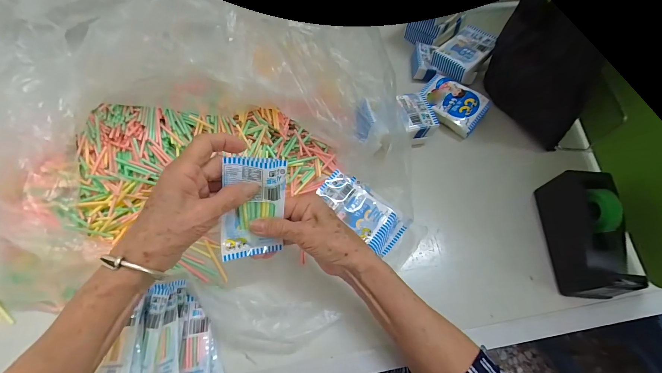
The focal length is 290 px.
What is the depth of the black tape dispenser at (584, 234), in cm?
37.5
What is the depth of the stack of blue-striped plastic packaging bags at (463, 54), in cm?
51.5
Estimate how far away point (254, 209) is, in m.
0.290
